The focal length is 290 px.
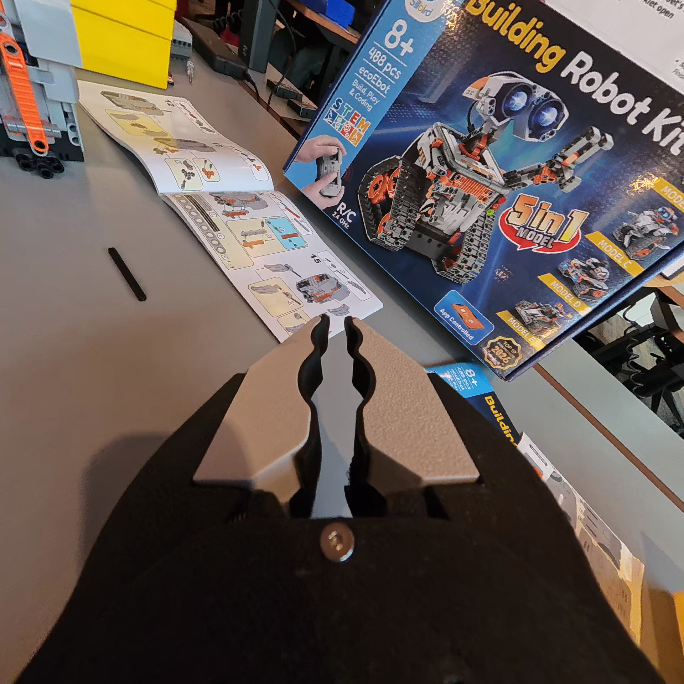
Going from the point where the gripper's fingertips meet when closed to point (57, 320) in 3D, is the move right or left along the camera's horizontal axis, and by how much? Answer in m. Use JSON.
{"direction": "left", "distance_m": 0.153}

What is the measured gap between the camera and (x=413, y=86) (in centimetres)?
25.6

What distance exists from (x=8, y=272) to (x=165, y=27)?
33.7 centimetres

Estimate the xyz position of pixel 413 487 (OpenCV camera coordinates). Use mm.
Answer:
(16, 32, 64)

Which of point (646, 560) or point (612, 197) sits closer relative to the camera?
point (612, 197)

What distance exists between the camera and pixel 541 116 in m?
0.226

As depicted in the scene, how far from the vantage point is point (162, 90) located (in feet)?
1.161

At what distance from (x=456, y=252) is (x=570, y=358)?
11.67 inches

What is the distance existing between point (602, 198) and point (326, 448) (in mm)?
277

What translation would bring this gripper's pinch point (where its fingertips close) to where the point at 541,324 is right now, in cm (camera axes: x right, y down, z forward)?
(17.4, -0.2, 9.5)

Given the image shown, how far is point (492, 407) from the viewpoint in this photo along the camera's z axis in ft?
0.885

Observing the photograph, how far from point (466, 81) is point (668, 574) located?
456mm

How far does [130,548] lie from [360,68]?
37.1 centimetres

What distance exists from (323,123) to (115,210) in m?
0.209

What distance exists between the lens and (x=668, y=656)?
20.0 centimetres

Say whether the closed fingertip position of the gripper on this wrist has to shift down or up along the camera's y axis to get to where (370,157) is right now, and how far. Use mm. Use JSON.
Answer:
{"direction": "up", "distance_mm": 166}

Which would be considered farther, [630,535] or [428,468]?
[630,535]

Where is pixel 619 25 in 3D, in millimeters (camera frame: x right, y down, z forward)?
(245, -279, 254)

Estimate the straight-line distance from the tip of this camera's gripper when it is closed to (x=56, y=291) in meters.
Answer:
0.163

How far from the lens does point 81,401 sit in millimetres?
140

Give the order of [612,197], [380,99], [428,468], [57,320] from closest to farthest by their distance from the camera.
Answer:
[428,468] → [57,320] → [612,197] → [380,99]

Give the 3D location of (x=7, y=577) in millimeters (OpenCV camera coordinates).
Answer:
(-119, 84, 102)

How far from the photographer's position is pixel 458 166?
0.252 meters

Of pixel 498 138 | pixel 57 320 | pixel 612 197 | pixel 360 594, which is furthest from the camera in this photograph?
pixel 498 138

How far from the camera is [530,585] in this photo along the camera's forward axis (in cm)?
4.5

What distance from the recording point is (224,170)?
28.6 cm

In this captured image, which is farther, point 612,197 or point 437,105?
point 437,105
